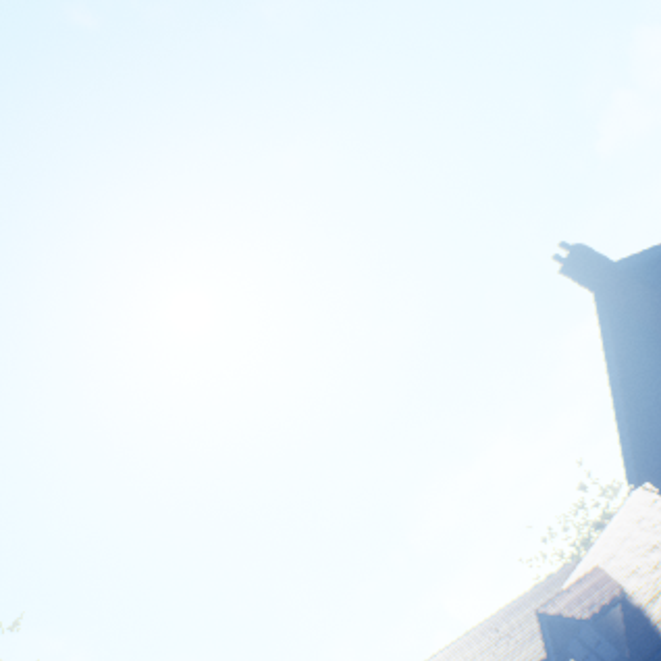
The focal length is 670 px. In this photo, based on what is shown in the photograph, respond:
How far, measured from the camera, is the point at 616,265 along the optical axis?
68.0 ft

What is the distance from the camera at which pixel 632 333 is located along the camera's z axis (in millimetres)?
21242

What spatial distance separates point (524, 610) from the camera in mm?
42994

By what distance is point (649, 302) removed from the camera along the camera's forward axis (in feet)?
65.9

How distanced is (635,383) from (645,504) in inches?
291

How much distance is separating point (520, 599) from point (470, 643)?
6.29 m

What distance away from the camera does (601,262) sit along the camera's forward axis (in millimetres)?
20960

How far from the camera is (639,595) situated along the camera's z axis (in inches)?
961

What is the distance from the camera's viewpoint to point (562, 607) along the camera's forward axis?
25201 mm

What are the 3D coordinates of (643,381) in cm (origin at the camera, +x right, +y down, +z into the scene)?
(957, 165, 2128)

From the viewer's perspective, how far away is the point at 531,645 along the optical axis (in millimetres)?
37710

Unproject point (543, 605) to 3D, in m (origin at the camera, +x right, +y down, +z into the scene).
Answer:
(8.07, 10.62, 25.77)

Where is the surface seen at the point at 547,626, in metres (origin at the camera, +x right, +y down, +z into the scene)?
(8.13, 11.29, 25.45)

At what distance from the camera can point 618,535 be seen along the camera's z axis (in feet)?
90.2
